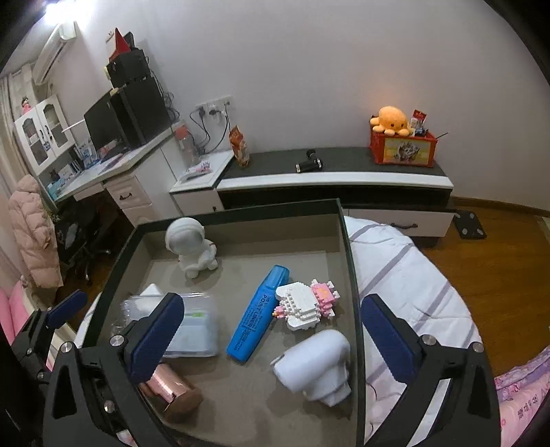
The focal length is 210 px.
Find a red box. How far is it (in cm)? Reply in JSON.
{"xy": [402, 148], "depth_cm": 79.6}
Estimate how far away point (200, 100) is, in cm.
102.1
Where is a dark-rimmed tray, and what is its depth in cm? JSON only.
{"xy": [347, 248], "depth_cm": 17.5}
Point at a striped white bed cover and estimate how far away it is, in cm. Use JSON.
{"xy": [406, 275], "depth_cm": 19.1}
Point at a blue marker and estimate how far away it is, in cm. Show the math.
Position in the image: (259, 315)
Opposite edges: (247, 307), (271, 320)
Span in the image = √((271 − 247)² + (320 − 307)²) = 27 px
Actual span ≈ 2.6 cm
Depth = focal length × actual span / span in the image = 210 × 2.6 / 27 = 20.2 cm
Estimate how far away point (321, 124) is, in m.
1.017
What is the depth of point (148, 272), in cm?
27.4
